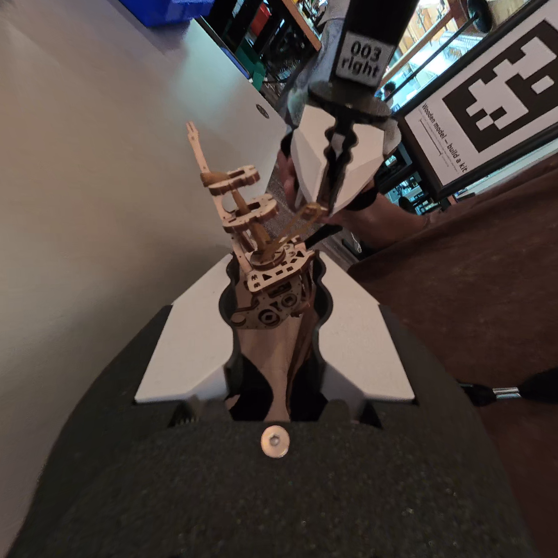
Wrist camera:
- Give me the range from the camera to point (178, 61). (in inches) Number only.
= 13.6
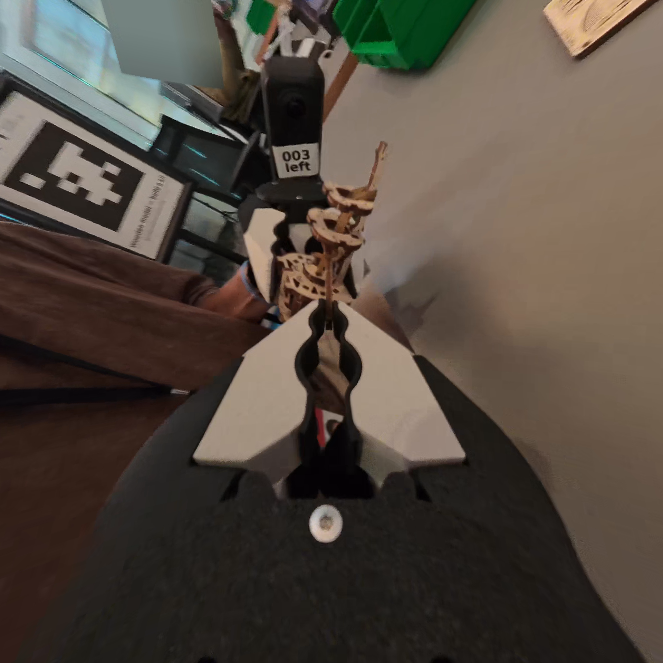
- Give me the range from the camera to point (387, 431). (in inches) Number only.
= 2.8
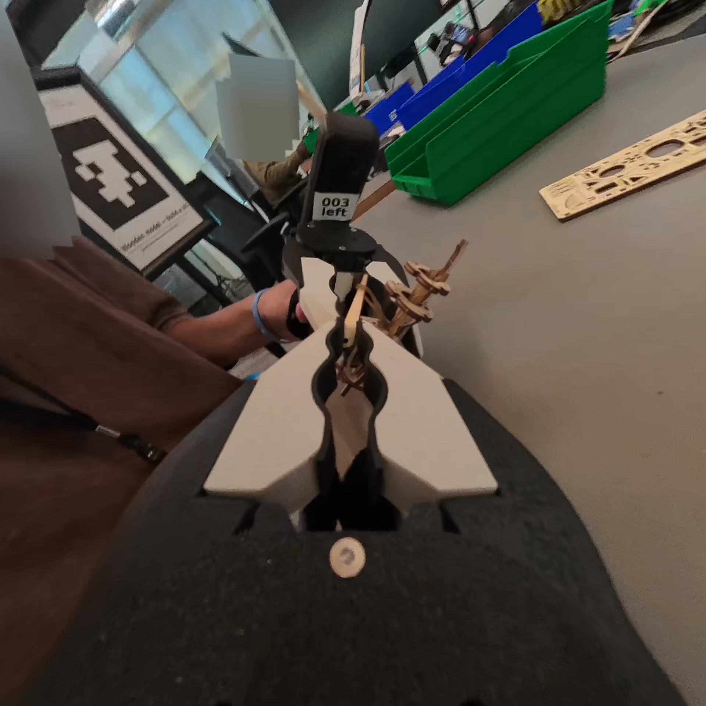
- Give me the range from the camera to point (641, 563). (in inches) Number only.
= 5.1
